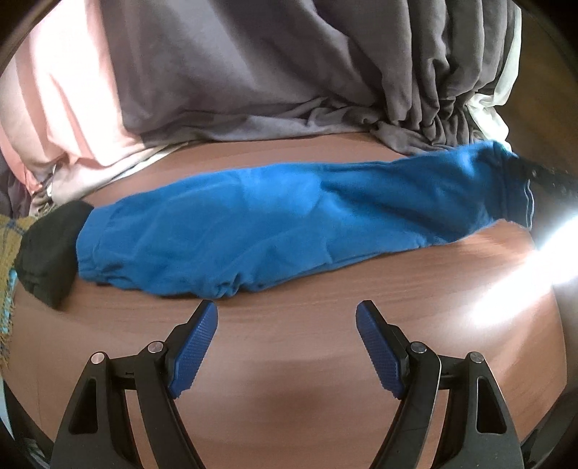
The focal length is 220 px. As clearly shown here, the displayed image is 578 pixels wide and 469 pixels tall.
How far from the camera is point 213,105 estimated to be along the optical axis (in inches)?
13.32

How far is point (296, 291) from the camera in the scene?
22.2 centimetres

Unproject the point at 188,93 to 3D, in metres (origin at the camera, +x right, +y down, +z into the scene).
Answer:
(-0.168, -0.262, 0.288)

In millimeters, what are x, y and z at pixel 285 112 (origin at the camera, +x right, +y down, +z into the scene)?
(-2, -266, 387)

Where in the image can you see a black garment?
(50,253)

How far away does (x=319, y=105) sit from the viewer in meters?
0.390

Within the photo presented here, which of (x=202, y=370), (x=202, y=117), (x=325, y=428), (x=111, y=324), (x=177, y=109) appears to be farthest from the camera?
(x=202, y=117)

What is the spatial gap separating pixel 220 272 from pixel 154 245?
0.376 feet

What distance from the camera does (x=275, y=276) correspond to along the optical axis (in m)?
0.196

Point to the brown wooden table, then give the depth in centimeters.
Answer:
(325, 343), 19.1 centimeters

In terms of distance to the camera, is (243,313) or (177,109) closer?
(243,313)

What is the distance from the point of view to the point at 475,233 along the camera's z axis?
0.806 ft

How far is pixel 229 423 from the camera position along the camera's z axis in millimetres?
149

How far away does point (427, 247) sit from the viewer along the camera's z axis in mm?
242

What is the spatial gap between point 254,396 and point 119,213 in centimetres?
28.8

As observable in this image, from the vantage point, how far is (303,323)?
0.665 feet

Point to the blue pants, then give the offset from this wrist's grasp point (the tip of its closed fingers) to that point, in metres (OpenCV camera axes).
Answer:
(252,231), offset (-0.036, -0.050, 0.106)

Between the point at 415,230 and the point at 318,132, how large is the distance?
26.5 cm

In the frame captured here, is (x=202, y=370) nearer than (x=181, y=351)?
No

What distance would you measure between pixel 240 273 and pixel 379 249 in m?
0.146
